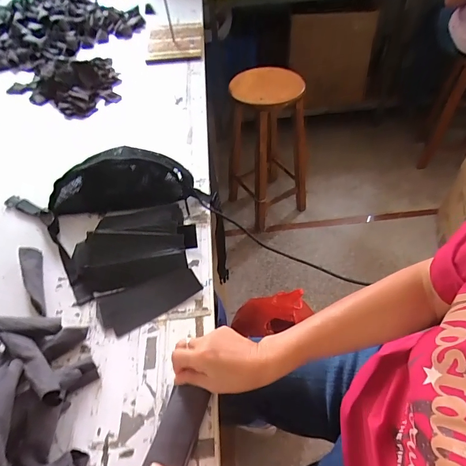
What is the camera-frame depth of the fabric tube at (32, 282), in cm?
57.9
